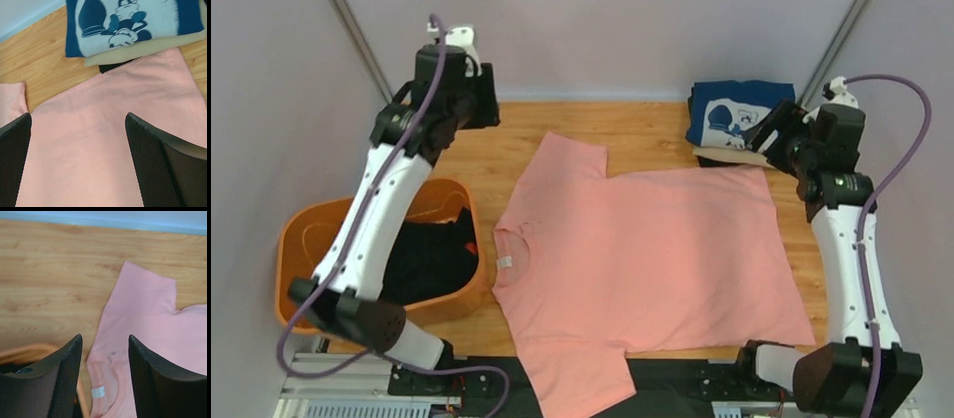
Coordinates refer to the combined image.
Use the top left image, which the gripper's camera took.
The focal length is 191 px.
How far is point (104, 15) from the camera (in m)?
0.340
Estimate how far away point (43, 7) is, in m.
0.555
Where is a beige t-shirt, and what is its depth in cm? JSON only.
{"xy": [149, 48], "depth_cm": 34.5}
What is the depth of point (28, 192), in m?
0.486
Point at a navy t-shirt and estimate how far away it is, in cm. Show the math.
Location: (131, 9)
Endpoints: (67, 16), (199, 11)
Span in the image = sqrt((199 - 67)**2 + (16 - 11)**2) = 132 px
Actual span ~ 23.6 cm
Distance = focal length * actual span / span in the image = 191 * 23.6 / 132 = 34.1 cm
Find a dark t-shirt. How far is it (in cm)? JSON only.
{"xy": [114, 67], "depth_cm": 41.3}
